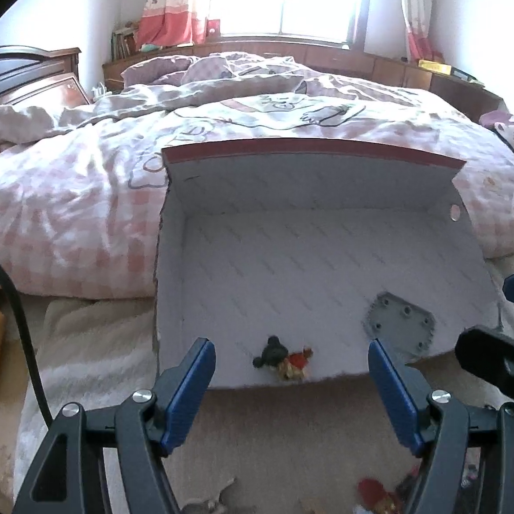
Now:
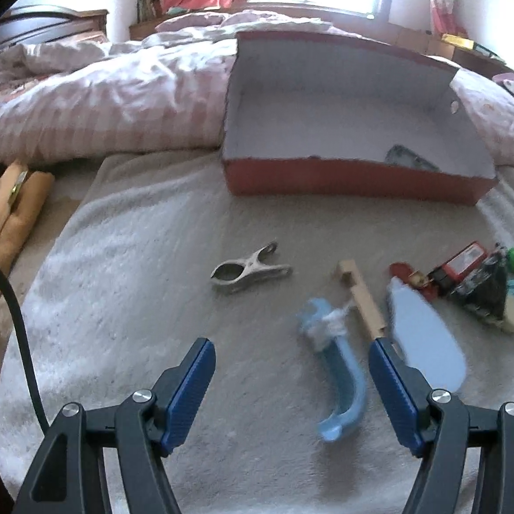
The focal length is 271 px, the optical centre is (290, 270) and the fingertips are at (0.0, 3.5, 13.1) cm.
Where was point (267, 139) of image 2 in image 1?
[220, 304]
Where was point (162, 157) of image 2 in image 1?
[107, 310]
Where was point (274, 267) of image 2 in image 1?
[238, 506]
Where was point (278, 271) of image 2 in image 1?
[242, 511]
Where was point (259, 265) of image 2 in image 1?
[223, 507]
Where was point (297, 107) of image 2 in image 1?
[255, 242]
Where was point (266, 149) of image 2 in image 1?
[218, 323]
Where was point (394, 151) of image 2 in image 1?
[379, 303]
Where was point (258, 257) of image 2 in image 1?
[221, 495]
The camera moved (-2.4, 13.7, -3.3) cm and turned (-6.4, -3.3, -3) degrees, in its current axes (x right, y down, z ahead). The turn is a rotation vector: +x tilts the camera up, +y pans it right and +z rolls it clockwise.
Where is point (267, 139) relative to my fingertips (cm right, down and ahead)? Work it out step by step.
Match in image 1: (220, 304)
Lens distortion: too large to triangulate
Estimated depth ≈ 25.5 cm
Right of the camera ≈ -2.3 cm
Down from the camera ≈ -13.5 cm
From the fingertips = (right, down, depth) − fingertips = (-2.3, -13.5, 25.5) − (0.0, 3.5, 13.1) = (-2.3, -17.0, 12.4) cm
Between the fingers? no
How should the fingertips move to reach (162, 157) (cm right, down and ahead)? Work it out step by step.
Match in image 1: (107, 310)
Lens distortion: too large to triangulate
Estimated depth ≈ 27.0 cm
Right of the camera ≈ -14.8 cm
Down from the camera ≈ -13.2 cm
From the fingertips = (right, down, depth) − fingertips = (-14.8, -13.2, 27.0) − (0.0, 3.5, 13.1) = (-14.8, -16.7, 13.9) cm
Between the fingers? no
